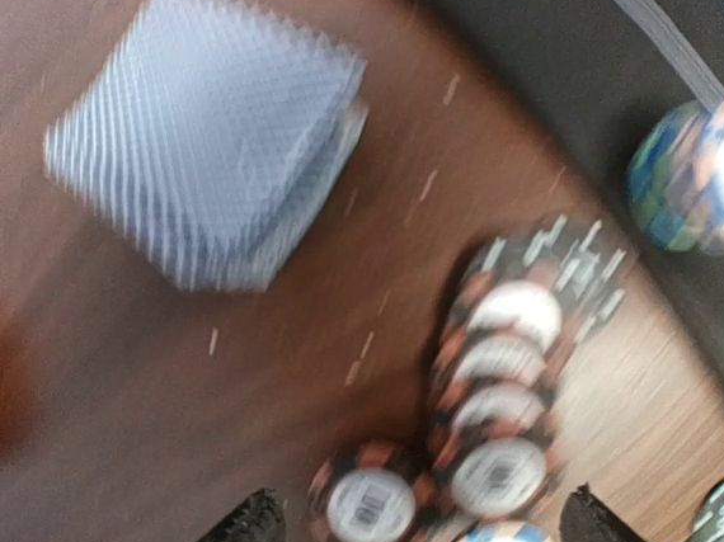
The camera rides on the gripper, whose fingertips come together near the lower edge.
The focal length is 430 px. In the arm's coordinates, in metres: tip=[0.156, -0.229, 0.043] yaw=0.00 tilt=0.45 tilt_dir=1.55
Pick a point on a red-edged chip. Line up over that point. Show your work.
Red-edged chip: at (374, 500)
Spot straight below the gripper: (423, 471)
Offset right in the picture ≈ -0.015 m
Offset up in the picture ≈ -0.009 m
Picture right, in the arm's axes = (cos(yaw), sin(yaw)) = (cos(0.00), sin(0.00)) = (1.000, 0.000)
Picture up, in the arm's axes = (-sin(yaw), cos(yaw)) = (0.000, 1.000)
Move = offset right × picture right + offset up × picture up = -0.015 × (1.000, 0.000) + (-0.009) × (0.000, 1.000) = (-0.015, -0.009) m
New position = tip + move = (0.156, -0.229) + (-0.015, -0.009) = (0.141, -0.238) m
Length of the move = √((-0.015)² + (-0.009)²) = 0.017 m
Lined up already (within 0.02 m)? 0.017 < 0.02, so yes
